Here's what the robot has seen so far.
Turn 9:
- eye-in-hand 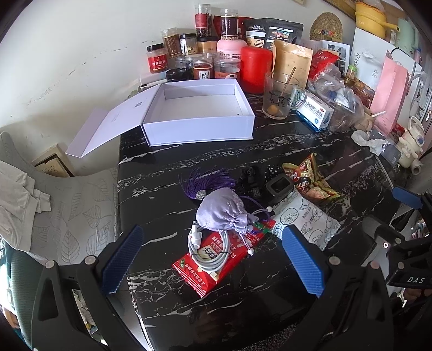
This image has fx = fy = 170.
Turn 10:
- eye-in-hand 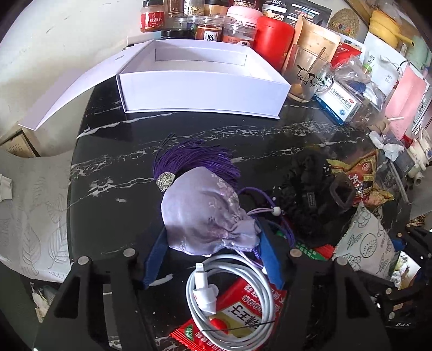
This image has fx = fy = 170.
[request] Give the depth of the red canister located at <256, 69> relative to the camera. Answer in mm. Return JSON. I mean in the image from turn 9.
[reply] {"estimate_mm": 427}
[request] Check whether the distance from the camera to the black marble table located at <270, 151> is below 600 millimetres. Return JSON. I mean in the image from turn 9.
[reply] {"estimate": true}
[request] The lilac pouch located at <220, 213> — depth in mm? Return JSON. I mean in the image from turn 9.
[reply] {"estimate_mm": 192}
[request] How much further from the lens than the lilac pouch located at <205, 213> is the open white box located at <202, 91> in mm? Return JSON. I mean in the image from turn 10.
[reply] {"estimate_mm": 93}
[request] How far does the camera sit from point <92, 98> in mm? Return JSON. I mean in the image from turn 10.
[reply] {"estimate_mm": 211}
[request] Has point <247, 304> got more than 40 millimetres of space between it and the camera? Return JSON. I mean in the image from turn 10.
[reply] {"estimate": true}
